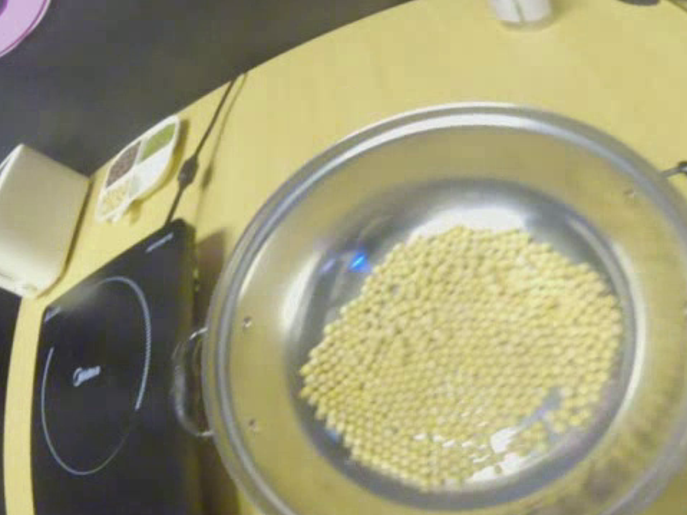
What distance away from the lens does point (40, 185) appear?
602 mm

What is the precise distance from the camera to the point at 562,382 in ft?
0.74

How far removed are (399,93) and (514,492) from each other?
1.294 feet

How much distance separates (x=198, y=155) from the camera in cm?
55.1

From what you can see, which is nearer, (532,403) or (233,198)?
(532,403)

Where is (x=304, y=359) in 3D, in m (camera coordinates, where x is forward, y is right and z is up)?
(0.314, -0.028, -0.080)

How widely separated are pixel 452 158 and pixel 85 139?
616 mm

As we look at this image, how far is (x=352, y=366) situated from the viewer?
300mm

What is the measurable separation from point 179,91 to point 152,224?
247mm

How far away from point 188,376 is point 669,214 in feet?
1.12

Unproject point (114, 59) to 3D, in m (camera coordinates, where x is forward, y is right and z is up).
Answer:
(0.516, -0.309, 0.319)

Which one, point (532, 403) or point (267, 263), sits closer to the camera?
point (532, 403)

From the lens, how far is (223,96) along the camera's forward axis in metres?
0.58

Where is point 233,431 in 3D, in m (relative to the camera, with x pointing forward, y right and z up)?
(0.248, -0.067, -0.113)

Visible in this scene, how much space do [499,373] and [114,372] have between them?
12.64 inches

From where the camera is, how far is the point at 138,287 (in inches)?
15.68

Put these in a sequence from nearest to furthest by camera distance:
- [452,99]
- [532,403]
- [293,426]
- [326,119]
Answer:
1. [532,403]
2. [293,426]
3. [452,99]
4. [326,119]

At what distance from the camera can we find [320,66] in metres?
0.52

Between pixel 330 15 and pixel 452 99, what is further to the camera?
pixel 330 15

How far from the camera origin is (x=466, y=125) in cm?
28.0

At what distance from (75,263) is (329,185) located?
0.49 metres

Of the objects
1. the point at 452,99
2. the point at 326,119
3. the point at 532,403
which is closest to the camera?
the point at 532,403

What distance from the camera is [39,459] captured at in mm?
373
